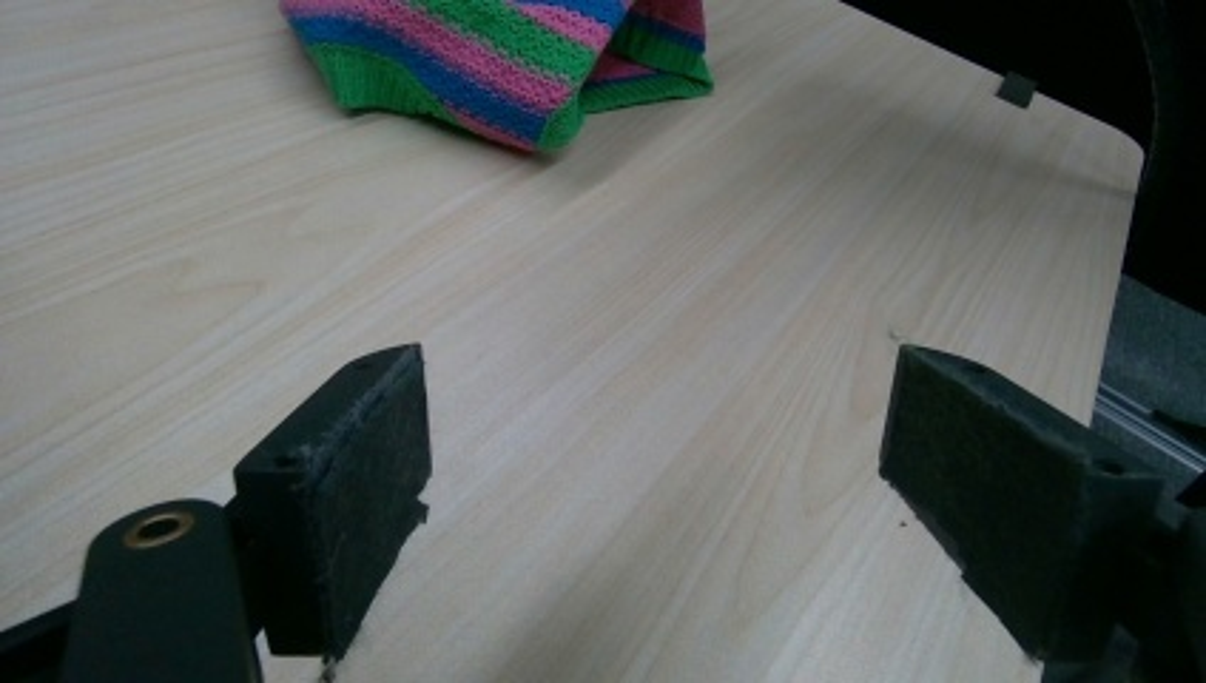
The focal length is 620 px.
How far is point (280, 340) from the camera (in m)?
0.18
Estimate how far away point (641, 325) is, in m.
0.21
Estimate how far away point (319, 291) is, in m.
0.19
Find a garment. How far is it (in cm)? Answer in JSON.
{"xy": [499, 58], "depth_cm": 23.4}
